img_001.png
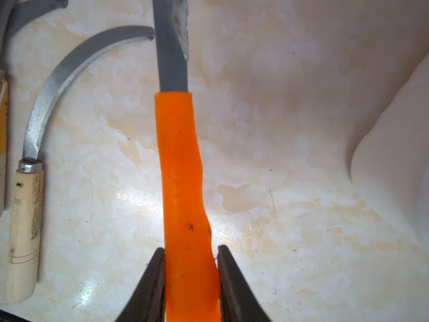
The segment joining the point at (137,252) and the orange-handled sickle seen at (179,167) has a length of 15.1 cm.
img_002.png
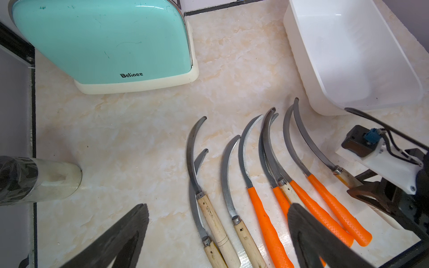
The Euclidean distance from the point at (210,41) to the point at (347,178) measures 44.4 cm.
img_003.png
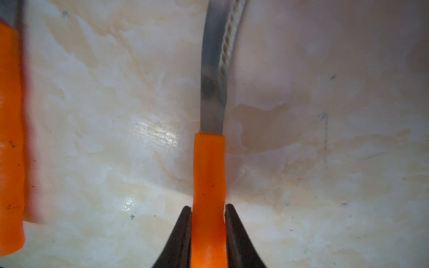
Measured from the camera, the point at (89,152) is 9.9 cm away.
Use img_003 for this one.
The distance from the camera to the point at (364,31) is 7.1 cm.
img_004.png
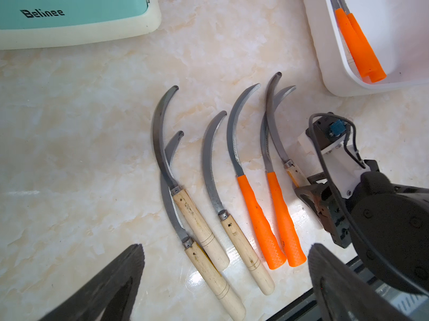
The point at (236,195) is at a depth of 30.2 cm.
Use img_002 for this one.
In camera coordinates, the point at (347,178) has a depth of 28.8 cm.
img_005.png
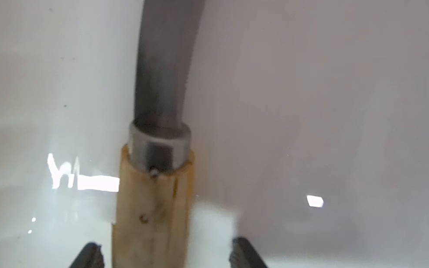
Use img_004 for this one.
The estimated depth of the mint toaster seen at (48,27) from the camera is 25.1 cm.
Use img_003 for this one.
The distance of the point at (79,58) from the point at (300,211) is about 16.4 cm.
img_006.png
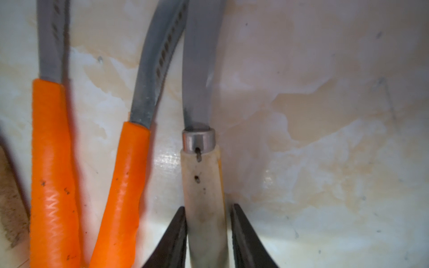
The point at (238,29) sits 7.3 cm from the camera.
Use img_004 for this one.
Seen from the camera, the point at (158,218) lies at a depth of 28.4 cm.
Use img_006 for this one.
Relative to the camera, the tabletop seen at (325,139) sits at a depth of 8.1 cm.
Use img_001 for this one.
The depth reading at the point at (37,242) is 16.3 cm.
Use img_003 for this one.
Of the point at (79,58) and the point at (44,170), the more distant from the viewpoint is the point at (44,170).
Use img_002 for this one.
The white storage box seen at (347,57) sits 44.1 cm from the camera.
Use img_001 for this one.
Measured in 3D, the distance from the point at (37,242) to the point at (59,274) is 4.2 cm.
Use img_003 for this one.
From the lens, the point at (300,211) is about 10.6 cm away.
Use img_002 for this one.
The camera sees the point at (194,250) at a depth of 27.9 cm.
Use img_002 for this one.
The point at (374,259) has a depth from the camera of 29.7 cm.
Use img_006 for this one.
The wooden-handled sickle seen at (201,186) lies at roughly 7.6 cm from the camera.
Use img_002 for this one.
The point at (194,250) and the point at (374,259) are 35.5 cm apart.
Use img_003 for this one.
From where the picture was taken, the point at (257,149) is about 9.3 cm away.
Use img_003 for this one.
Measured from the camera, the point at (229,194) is 10.4 cm away.
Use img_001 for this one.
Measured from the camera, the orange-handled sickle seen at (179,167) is 7.8 cm away.
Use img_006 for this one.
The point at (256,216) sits 9.5 cm from the camera.
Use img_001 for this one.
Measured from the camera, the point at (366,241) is 20.0 cm away.
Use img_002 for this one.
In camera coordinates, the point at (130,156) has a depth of 32.2 cm.
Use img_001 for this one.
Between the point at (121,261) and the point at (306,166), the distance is 20.8 cm.
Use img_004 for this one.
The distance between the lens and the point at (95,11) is 24.4 cm.
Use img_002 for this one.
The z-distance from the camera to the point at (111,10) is 20.6 cm.
